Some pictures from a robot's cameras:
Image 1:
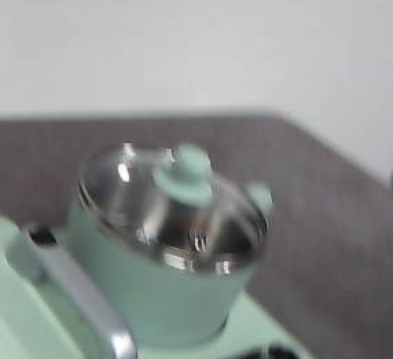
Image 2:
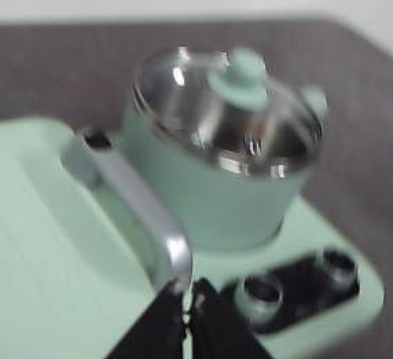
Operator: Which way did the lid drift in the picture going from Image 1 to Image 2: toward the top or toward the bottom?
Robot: toward the top
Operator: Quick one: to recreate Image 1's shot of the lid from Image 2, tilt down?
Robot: no
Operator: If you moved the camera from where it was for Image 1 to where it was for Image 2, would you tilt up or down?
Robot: down
